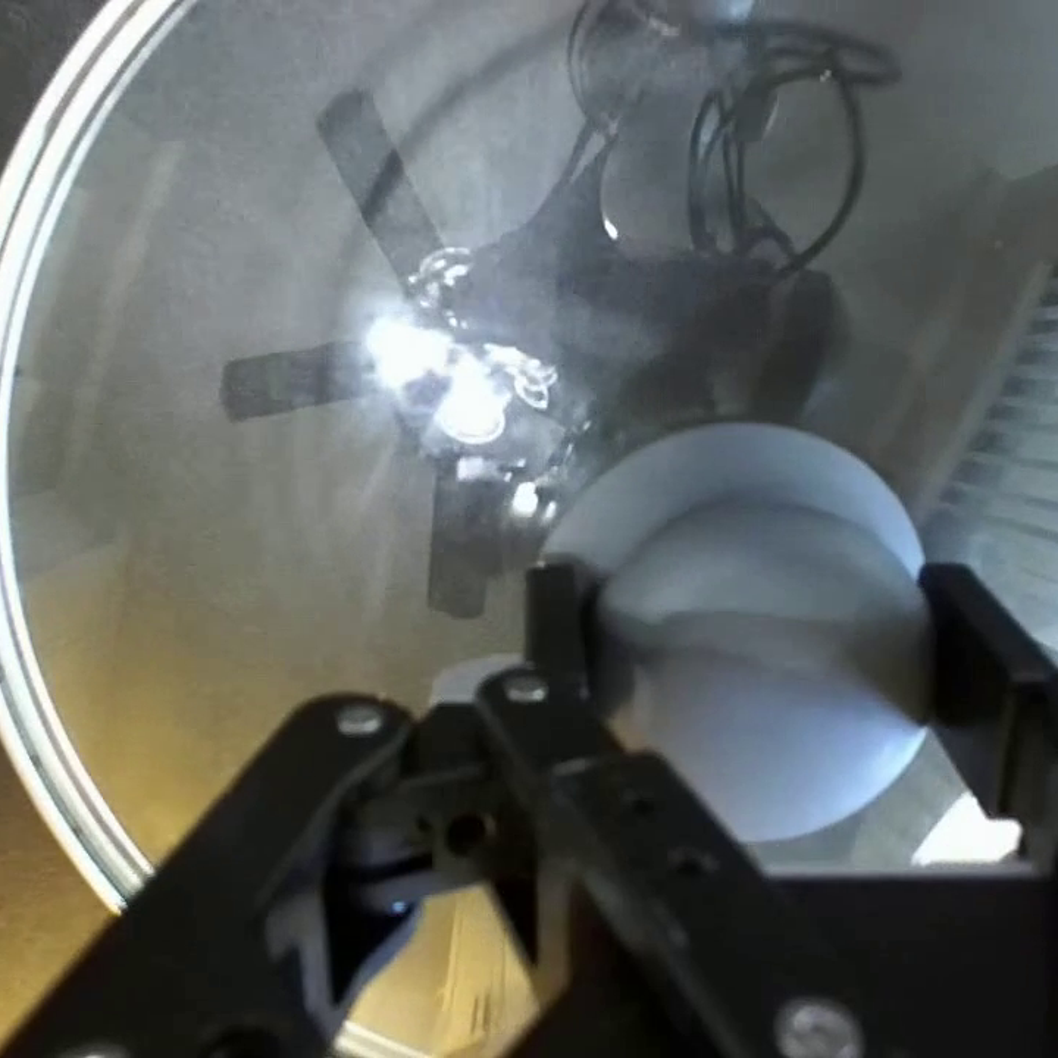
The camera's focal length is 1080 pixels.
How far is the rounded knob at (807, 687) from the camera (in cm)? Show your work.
Actual size ≈ 4.7 cm
Edges: (656, 536), (896, 776)
Size in pixels = √((896 - 656)² + (776 - 536)²) = 339 px
Depth = focal length × actual size / size in pixels = 1080 × 4.7 / 339 = 15.0 cm
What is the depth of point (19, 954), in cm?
39.0
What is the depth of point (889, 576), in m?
0.149
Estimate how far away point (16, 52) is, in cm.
31.1
